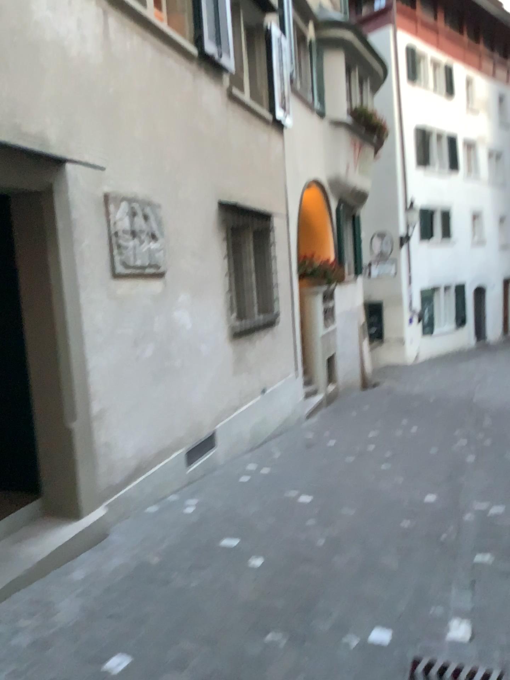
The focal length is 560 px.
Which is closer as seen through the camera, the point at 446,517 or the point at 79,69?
the point at 79,69

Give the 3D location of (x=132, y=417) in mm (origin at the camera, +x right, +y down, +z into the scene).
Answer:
(-955, 667, 4434)

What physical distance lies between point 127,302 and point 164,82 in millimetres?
2067

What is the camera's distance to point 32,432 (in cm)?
381

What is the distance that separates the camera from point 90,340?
3898 mm

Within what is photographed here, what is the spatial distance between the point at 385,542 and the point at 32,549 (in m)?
2.31

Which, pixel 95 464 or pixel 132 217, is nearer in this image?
pixel 95 464

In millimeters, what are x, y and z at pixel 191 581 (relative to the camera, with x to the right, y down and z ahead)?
(-356, 1418, 3199)

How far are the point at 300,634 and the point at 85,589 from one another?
1.22 metres

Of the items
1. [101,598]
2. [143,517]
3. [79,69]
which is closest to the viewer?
[101,598]

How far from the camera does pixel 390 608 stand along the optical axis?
295cm

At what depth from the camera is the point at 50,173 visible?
347 centimetres

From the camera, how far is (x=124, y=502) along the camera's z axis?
436 centimetres

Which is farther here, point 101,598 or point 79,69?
point 79,69

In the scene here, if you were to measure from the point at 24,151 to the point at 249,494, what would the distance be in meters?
3.26

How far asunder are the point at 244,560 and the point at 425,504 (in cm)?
187

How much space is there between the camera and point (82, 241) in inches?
150

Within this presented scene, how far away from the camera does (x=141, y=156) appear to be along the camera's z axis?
4551 millimetres

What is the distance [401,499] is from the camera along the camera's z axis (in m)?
4.81

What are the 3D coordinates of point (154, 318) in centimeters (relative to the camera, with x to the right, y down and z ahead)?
(-84, -12, 471)

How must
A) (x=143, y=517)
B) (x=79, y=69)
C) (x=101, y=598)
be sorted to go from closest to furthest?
(x=101, y=598) → (x=79, y=69) → (x=143, y=517)

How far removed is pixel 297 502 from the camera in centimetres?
475

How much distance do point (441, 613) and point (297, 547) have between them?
1.10m
